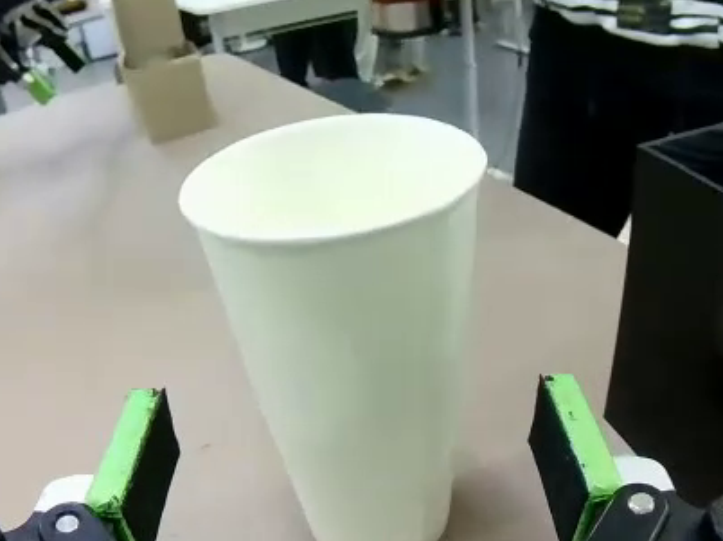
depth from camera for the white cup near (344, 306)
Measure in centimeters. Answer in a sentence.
The white cup near (344, 306) appears at a camera distance of 16.7 cm.
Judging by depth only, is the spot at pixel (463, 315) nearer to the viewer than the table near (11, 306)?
Yep.
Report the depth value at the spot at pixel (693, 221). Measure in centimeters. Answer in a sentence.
The camera sees the spot at pixel (693, 221) at a depth of 21.0 cm.
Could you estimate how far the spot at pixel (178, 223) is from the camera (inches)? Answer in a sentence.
From the lens, the spot at pixel (178, 223) is about 21.1 in away.
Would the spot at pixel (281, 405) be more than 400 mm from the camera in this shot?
Nope.
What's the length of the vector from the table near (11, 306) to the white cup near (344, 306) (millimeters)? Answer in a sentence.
The Euclidean distance from the table near (11, 306) to the white cup near (344, 306) measures 390 mm.
